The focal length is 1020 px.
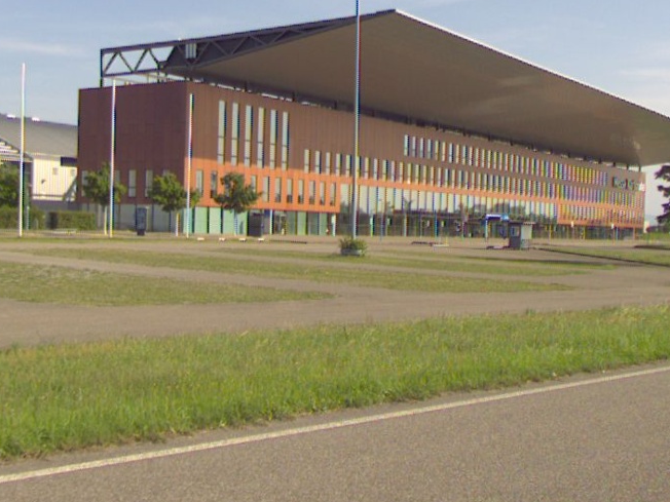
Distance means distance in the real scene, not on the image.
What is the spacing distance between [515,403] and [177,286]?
2443cm

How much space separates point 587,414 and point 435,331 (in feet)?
21.1

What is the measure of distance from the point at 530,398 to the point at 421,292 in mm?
26343

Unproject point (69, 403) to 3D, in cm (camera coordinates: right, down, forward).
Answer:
(-231, 128, 866)

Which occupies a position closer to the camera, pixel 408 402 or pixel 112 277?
pixel 408 402

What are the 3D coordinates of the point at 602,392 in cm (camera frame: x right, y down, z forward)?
(265, 137, 1066)

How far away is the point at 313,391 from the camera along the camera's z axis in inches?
368

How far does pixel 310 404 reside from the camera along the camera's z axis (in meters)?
9.20

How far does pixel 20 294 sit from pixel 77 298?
5.57ft

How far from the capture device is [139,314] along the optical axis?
966 inches

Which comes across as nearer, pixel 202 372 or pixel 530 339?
pixel 202 372

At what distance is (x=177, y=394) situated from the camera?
9157 millimetres

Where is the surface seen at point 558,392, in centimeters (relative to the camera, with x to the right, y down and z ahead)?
(221, 137, 1059)

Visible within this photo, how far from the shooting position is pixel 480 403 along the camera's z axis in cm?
971

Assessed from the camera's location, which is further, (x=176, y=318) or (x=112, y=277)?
(x=112, y=277)

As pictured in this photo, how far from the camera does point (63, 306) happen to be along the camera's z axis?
2537 centimetres

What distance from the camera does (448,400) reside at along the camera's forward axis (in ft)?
32.5

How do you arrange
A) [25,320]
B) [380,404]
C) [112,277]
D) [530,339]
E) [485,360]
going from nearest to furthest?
[380,404]
[485,360]
[530,339]
[25,320]
[112,277]

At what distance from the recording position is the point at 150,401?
26.9 feet

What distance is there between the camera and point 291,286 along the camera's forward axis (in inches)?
1423

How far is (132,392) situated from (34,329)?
1226 centimetres

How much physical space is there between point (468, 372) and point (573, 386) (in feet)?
3.61

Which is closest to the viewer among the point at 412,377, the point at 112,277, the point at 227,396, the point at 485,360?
the point at 227,396
